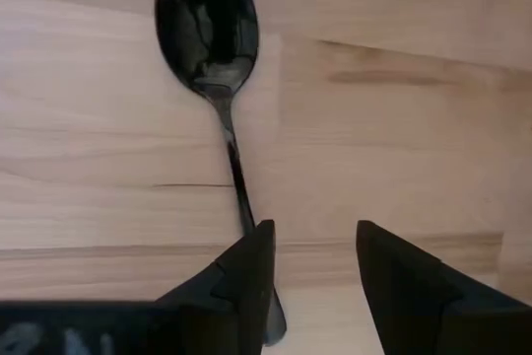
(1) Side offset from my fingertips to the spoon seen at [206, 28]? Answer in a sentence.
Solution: I'd say 0.041 m to the left.
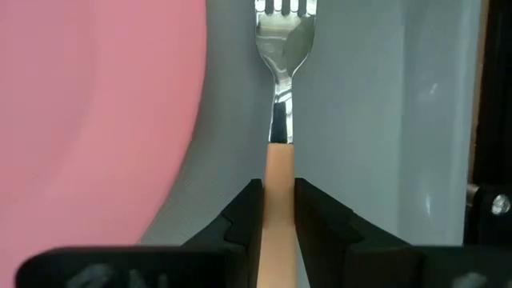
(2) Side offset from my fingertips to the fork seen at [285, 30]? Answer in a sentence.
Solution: I'd say 0.001 m to the right.
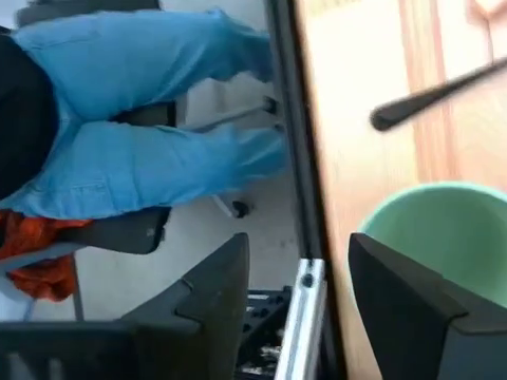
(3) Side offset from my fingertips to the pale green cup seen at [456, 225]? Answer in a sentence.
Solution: I'd say 0.071 m to the right.
